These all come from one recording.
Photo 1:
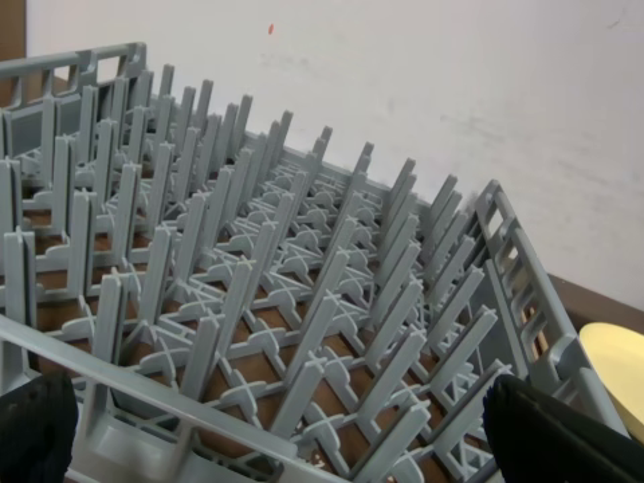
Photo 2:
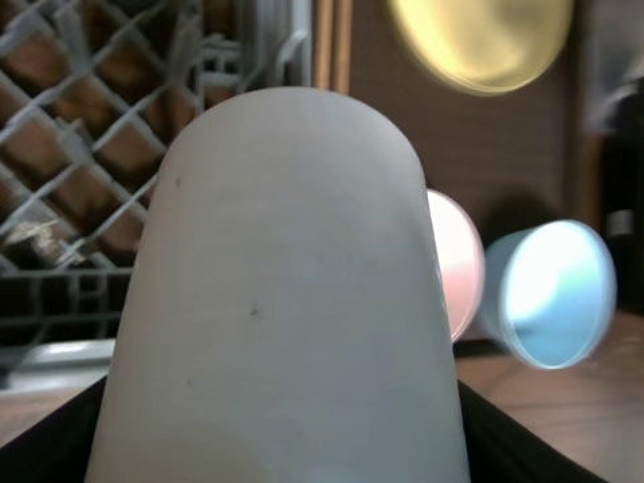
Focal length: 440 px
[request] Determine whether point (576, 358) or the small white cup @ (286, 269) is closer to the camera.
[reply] the small white cup @ (286, 269)
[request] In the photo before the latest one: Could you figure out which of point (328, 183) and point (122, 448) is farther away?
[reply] point (328, 183)
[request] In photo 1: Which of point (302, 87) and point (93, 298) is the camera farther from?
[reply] point (302, 87)
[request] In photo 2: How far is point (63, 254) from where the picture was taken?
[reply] roughly 251 millimetres
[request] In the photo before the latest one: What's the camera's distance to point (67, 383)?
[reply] roughly 88 millimetres
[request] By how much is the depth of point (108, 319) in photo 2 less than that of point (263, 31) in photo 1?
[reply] 293 millimetres
